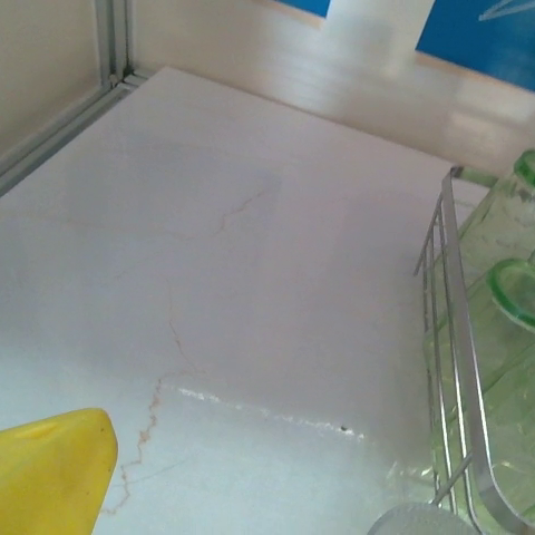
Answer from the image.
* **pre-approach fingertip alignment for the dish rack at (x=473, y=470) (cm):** 6.9 to the right and 10.7 down
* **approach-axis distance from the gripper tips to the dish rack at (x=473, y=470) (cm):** 7.7
